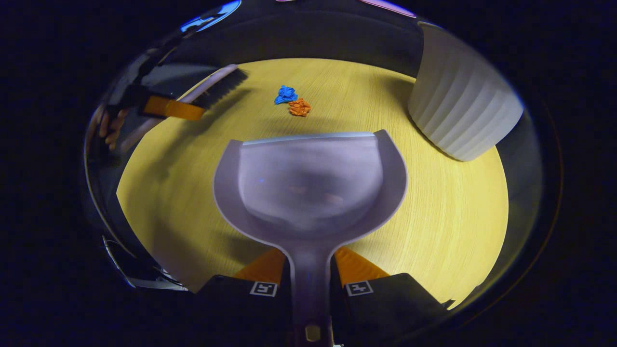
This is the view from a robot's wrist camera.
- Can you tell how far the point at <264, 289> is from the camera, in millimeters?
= 60
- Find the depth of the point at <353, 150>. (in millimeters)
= 174
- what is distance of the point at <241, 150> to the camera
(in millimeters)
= 186
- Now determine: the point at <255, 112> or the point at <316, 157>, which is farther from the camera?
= point at <255, 112>
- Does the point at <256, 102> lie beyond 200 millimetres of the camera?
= yep
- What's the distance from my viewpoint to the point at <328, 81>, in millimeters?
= 270
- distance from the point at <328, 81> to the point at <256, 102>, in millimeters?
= 160
